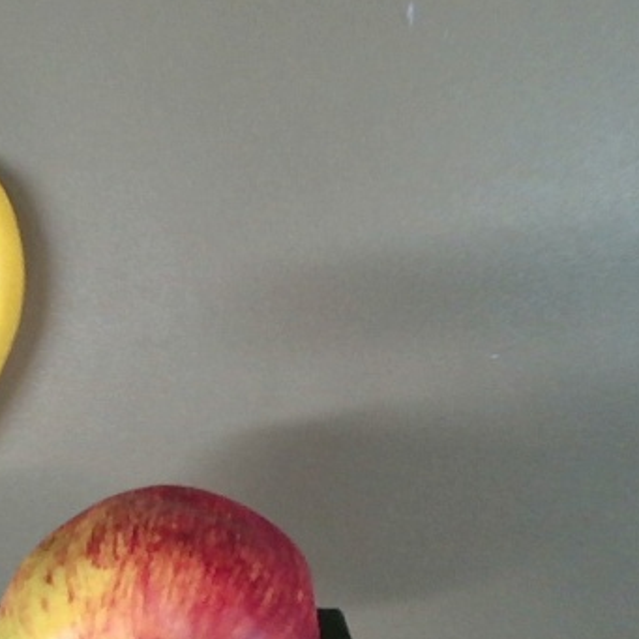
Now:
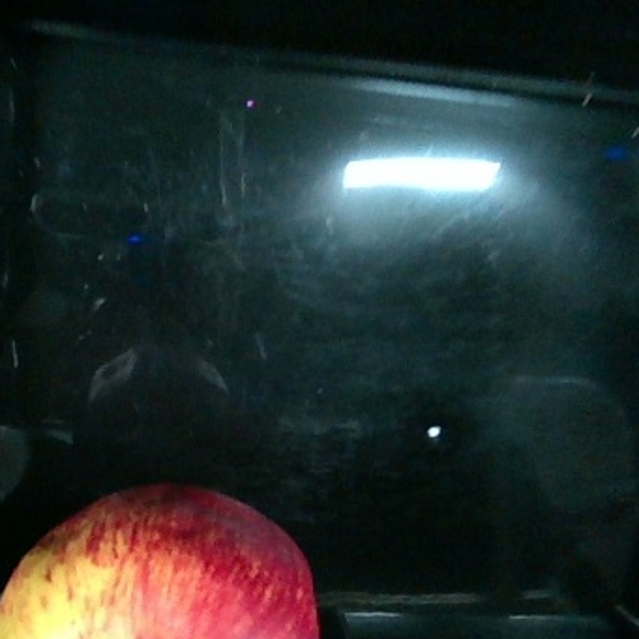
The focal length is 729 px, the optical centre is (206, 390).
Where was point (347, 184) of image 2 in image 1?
out of view
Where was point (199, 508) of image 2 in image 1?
moved
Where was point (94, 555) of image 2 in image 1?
moved
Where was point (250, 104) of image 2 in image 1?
out of view
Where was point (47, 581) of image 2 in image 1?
moved
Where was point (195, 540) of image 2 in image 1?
moved
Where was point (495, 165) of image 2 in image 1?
out of view
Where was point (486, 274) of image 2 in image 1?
out of view
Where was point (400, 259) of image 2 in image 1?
out of view
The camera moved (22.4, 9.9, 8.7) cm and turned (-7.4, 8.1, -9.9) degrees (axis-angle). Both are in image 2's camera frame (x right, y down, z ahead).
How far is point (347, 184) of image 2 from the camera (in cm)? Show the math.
Match in image 1: out of view, so can't triangulate
Depth by eye ≈ 21.5 cm
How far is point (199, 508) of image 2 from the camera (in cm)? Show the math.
Match in image 1: it moved, so can't triangulate
Depth by eye ≈ 14.6 cm
